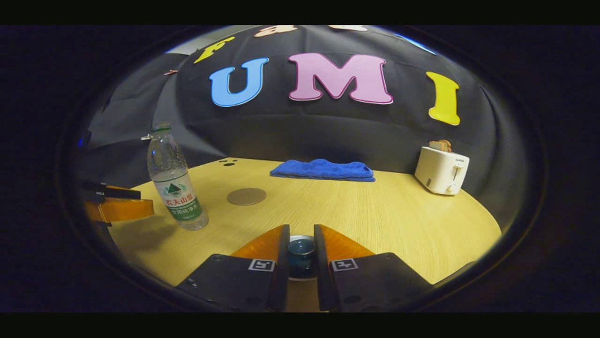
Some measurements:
Prompt: Which is further into the scene, the surface at [198, 210] or the surface at [346, 138]?
Response: surface at [346, 138]

Prompt: How far off is the surface at [383, 260] from the surface at [302, 74] in inches? Number only.
Response: 25

Prompt: Depth reading at the surface at [302, 74] in inches? Number only.
Response: 19

Prompt: Which sits closer to the camera, the surface at [383, 260] or the surface at [273, 179], in this frame?
Response: surface at [383, 260]

Prompt: What's the spatial distance between the surface at [245, 184] and the surface at [383, 195] in inches? Number only.
Response: 17

